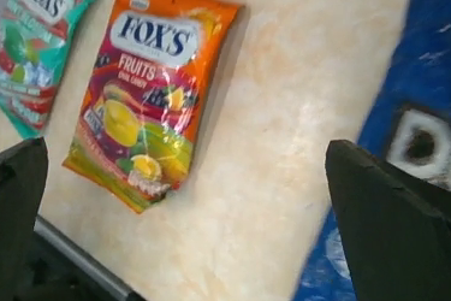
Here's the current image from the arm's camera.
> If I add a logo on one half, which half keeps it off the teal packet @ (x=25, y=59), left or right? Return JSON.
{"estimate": "right"}
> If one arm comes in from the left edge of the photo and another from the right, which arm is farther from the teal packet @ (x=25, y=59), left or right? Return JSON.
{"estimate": "right"}
